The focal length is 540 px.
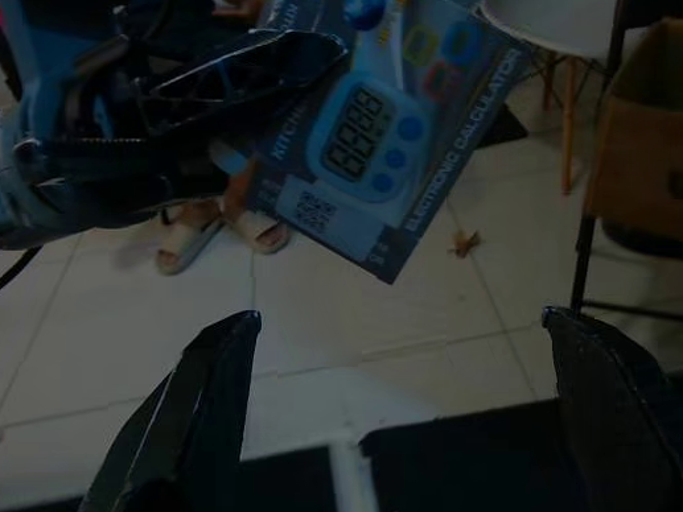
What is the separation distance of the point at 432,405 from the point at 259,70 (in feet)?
2.79

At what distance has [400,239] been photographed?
0.20 m

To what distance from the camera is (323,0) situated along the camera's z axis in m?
0.18

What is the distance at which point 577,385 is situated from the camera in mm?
96

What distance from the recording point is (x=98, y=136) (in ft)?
0.63

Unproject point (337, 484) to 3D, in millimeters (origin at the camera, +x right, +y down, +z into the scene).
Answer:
(-6, 370, 872)

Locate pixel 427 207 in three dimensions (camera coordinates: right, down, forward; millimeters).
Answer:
(32, -18, 198)

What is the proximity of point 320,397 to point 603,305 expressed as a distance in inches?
20.56

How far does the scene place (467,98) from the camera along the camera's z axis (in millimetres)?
182

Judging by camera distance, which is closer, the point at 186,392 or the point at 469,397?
the point at 186,392

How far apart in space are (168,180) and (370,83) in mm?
80

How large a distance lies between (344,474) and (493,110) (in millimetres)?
810

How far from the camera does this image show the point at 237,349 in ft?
0.31

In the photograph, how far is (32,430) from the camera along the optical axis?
1.05 metres

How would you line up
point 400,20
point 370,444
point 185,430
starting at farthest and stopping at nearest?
point 370,444, point 400,20, point 185,430

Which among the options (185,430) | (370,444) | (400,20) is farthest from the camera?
(370,444)

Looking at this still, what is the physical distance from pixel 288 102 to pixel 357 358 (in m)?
0.89

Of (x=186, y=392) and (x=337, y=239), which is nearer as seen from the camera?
(x=186, y=392)

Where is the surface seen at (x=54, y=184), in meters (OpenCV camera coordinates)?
(-0.101, -0.025, 0.191)

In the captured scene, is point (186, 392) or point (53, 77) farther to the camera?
point (53, 77)

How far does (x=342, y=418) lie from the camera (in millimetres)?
952

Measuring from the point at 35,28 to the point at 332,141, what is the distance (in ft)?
0.36

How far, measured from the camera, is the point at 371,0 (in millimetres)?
174
